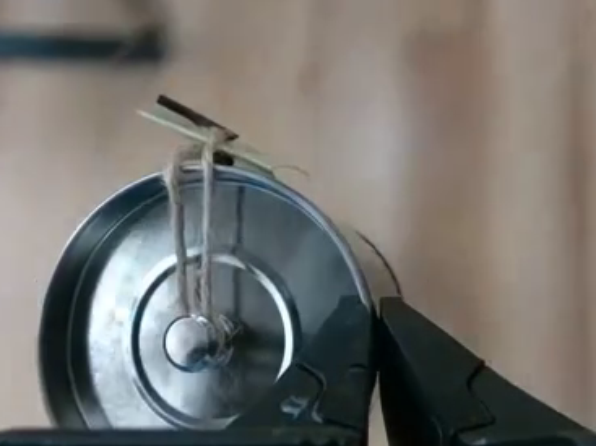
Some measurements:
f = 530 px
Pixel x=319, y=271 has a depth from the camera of one hundred seventeen millimetres.
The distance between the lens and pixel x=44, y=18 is two hundred forty-six millimetres.
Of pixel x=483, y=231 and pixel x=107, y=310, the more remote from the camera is pixel x=483, y=231.
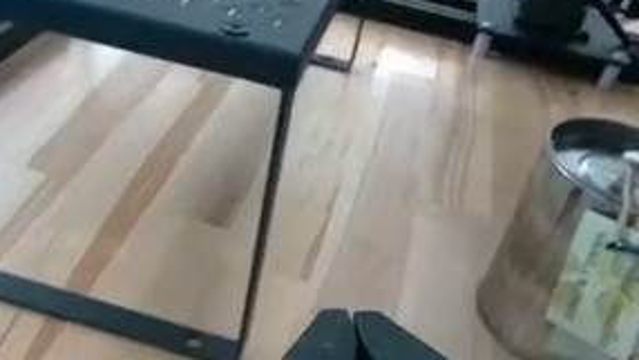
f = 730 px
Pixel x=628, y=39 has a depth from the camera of six hundred twenty-eight millimetres.
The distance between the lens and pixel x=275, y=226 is three hundred seventy-five millimetres.
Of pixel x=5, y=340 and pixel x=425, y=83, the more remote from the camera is pixel x=425, y=83.
